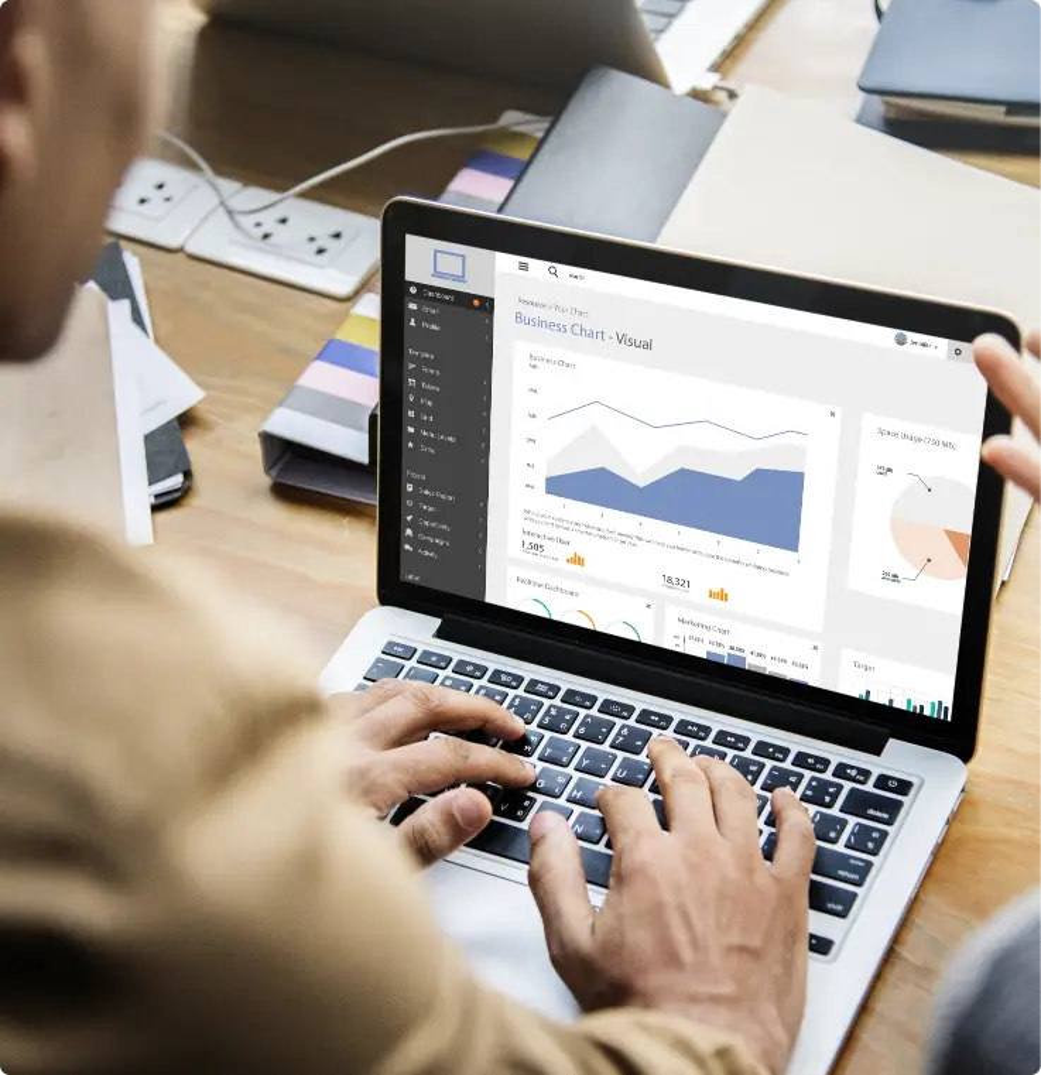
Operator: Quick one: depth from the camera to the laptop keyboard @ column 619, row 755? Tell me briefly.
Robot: Somewhere near 109.4 centimetres.
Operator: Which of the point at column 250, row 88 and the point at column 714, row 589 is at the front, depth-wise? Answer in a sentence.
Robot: The point at column 714, row 589 sits closer.
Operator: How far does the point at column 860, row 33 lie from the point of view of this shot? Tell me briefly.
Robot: Close to 153.1 centimetres.
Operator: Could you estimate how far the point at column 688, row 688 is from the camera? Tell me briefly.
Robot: 111.3 centimetres from the camera.
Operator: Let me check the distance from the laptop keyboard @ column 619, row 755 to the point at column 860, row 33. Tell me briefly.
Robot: 63.2 centimetres
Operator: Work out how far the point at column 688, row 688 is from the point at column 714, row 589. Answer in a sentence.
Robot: I'd say 5.2 centimetres.
